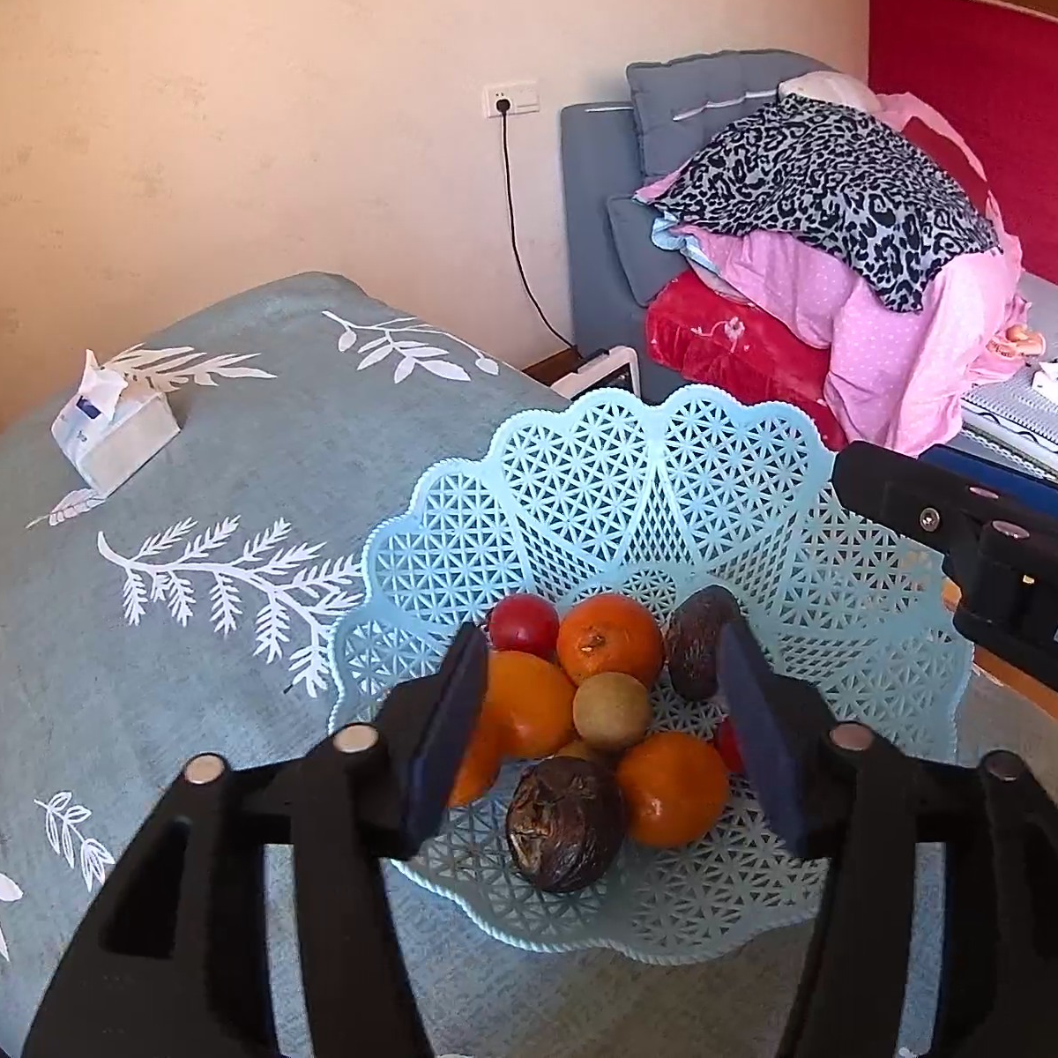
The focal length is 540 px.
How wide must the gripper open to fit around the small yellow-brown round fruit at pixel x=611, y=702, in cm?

Approx. 2.4 cm.

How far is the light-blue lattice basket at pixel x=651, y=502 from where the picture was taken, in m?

Approx. 0.246 m.

